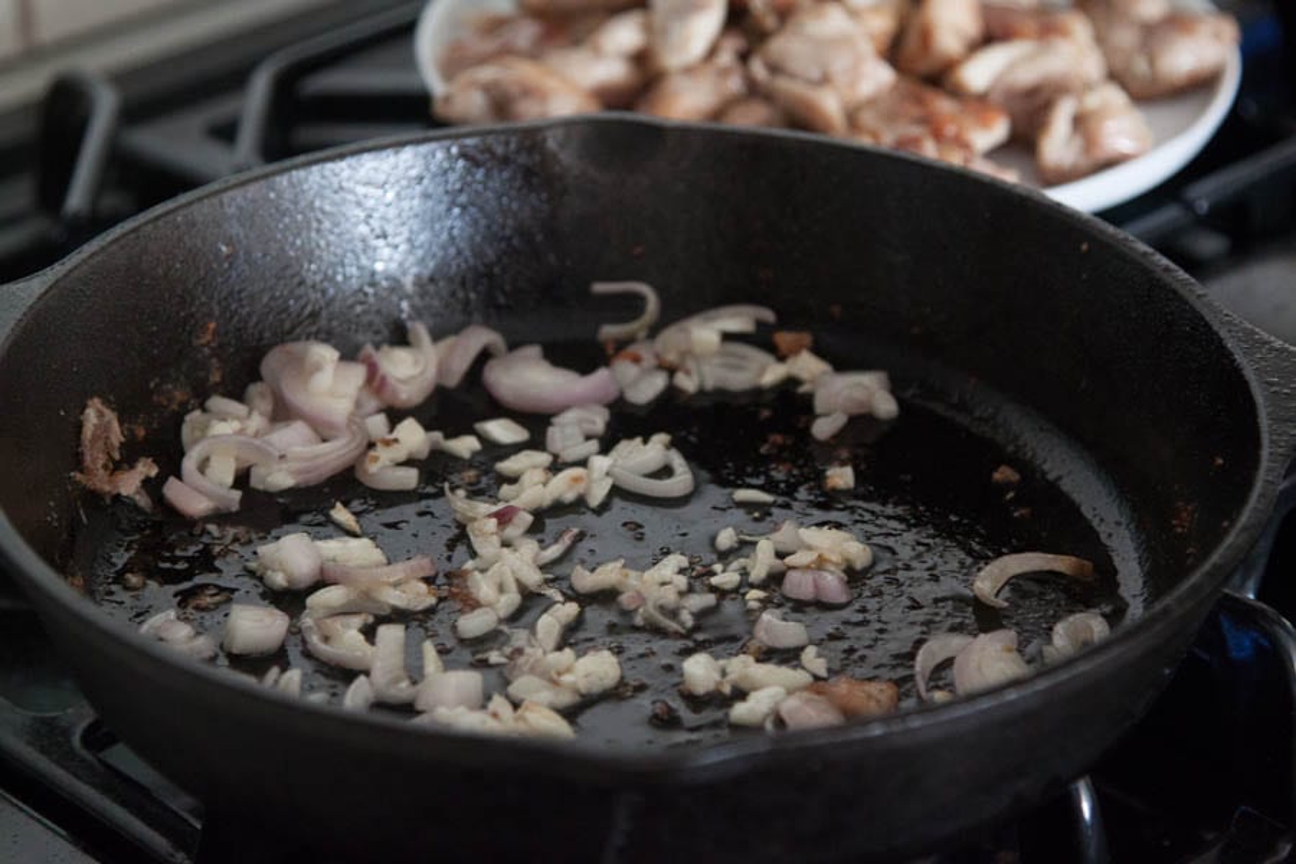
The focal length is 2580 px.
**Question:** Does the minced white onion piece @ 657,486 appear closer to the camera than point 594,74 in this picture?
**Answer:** Yes

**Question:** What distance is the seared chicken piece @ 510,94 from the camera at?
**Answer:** 80.5 cm, roughly.

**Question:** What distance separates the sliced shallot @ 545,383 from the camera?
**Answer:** Somewhere near 71.8 cm.

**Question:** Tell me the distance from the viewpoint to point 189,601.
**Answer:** The camera is 63.5 cm from point 189,601.

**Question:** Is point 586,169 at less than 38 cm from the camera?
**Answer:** No

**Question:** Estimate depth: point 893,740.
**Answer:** 50.2 cm.

